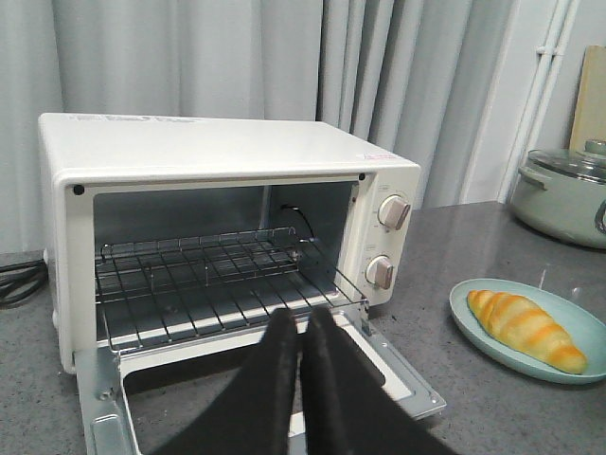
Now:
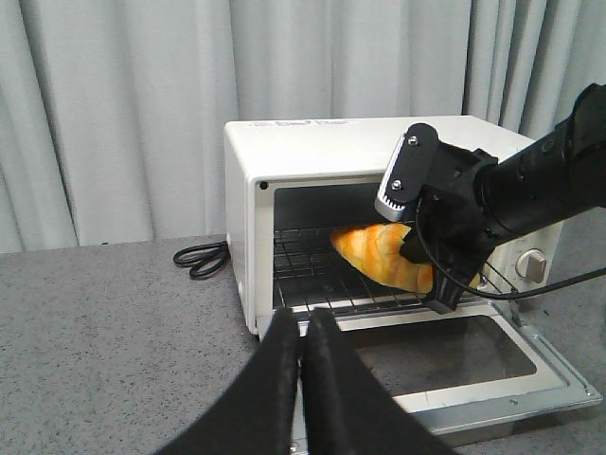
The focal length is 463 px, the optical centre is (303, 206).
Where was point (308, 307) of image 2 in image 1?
[139, 335]
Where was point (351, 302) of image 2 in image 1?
[193, 325]
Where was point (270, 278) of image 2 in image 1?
[91, 302]
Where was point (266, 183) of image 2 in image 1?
[82, 187]
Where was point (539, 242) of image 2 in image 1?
[386, 248]
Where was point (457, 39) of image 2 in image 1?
[310, 45]
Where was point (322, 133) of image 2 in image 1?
[162, 131]
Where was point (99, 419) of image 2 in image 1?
out of view
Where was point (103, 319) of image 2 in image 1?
out of view
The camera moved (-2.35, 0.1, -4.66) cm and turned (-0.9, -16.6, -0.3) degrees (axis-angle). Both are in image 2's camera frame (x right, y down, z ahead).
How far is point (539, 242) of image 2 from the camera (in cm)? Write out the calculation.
In image 1: (386, 248)
Lens distortion: small
Without the rotation = (386, 248) rotated by (0.9, 16.6, 0.3) degrees = (536, 245)
Shift in x = 536 - 539 = -3 px, too small to triangulate
Depth: about 52.0 cm
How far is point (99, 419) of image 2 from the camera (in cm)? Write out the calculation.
In image 1: out of view, so can't triangulate
Depth: about 41.2 cm
